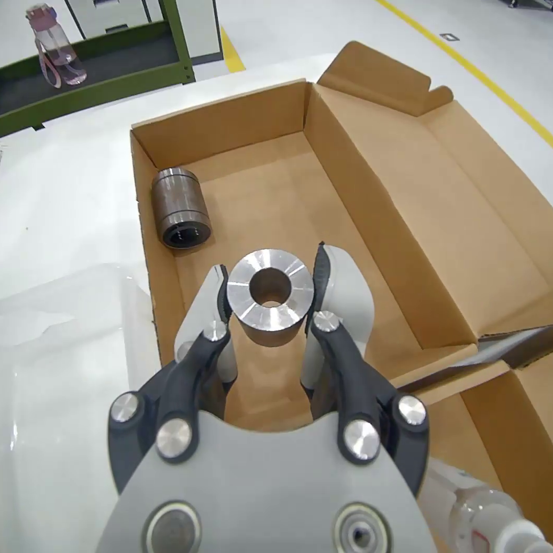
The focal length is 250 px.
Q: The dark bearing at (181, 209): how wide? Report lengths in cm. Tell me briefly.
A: Maybe 5.0 centimeters.
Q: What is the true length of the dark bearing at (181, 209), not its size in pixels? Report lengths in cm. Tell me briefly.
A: 8.4 centimeters end to end.
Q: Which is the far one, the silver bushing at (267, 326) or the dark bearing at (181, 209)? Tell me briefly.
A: The dark bearing sits farther back.
